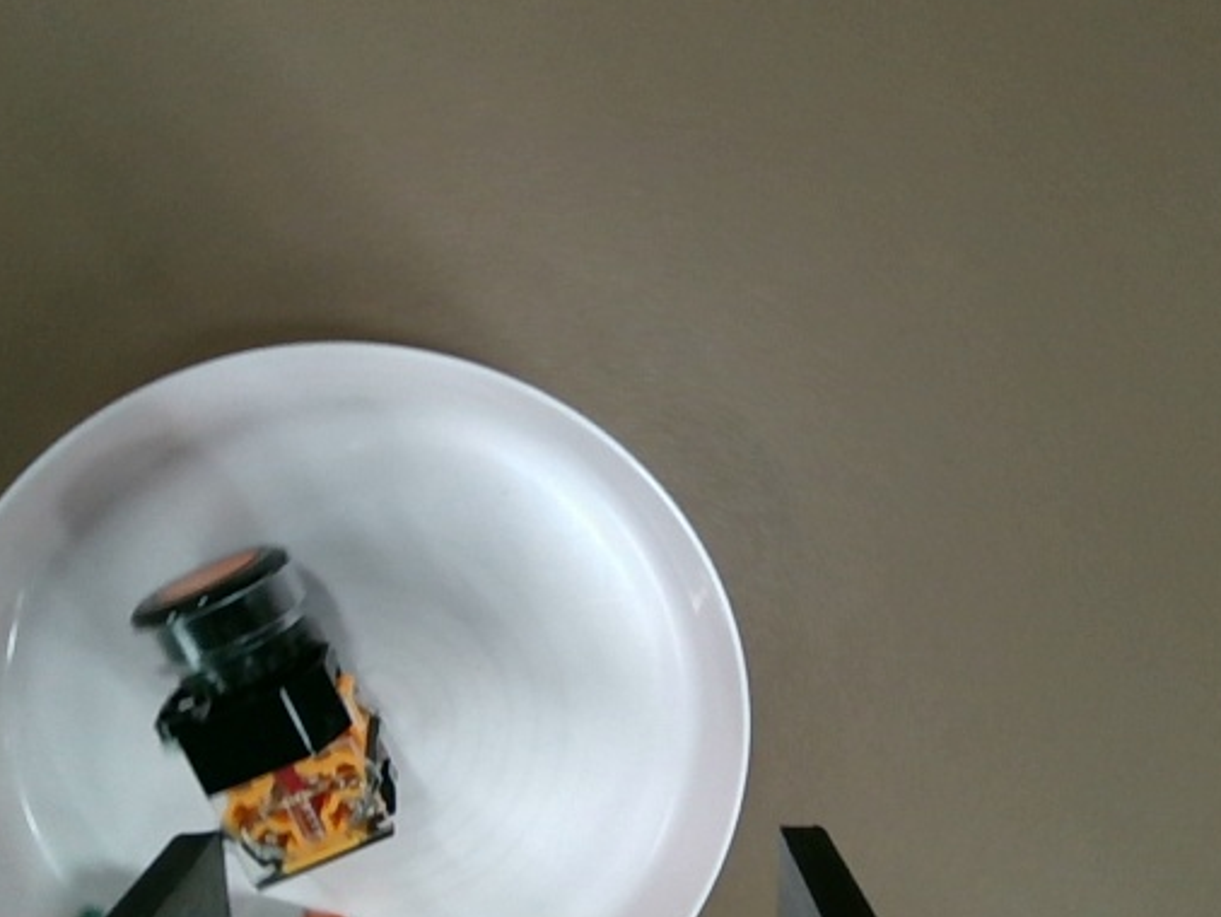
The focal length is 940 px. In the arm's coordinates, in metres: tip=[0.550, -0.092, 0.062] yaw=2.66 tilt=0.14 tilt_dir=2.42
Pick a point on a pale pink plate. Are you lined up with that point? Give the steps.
Pale pink plate: at (512, 626)
Where the gripper would land: (479, 710)
Error right in the picture ≈ 0.008 m
Error up in the picture ≈ 0.021 m
Picture right, in the arm's axes = (cos(yaw), sin(yaw)) = (cos(2.66), sin(2.66)) = (-0.886, 0.463)
Picture up, in the arm's axes = (-sin(yaw), cos(yaw)) = (-0.463, -0.886)
Move = error right × picture right + error up × picture up = 0.008 × (-0.886, 0.463) + 0.021 × (-0.463, -0.886) = (-0.017, -0.015) m
Goal = tip + move = (0.550, -0.092) + (-0.017, -0.015) = (0.533, -0.107) m
Length of the move = √((-0.017)² + (-0.015)²) = 0.023 m
Lined up (within 0.02 m)? 0.023 ≥ 0.02, so no
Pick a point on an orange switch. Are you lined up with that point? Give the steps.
Orange switch: at (259, 696)
Where the gripper would land: (479, 710)
Error right in the picture ≈ -0.046 m
Error up in the picture ≈ 0.018 m
Picture right, in the arm's axes = (cos(yaw), sin(yaw)) = (cos(2.66), sin(2.66)) = (-0.886, 0.463)
Picture up, in the arm's axes = (-sin(yaw), cos(yaw)) = (-0.463, -0.886)
Move = error right × picture right + error up × picture up = -0.046 × (-0.886, 0.463) + 0.018 × (-0.463, -0.886) = (0.032, -0.037) m
Goal = tip + move = (0.550, -0.092) + (0.032, -0.037) = (0.582, -0.129) m
Length of the move = √(0.032² + (-0.037)²) = 0.049 m
Lined up (within 0.02 m)? 0.049 ≥ 0.02, so no
